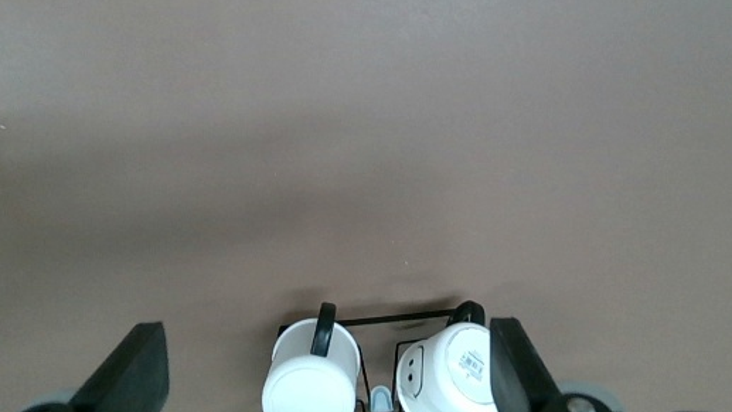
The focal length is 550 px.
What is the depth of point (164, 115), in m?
0.60
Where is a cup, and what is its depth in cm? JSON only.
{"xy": [310, 385], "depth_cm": 49.6}
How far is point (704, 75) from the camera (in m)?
0.61
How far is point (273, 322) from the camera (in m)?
0.64
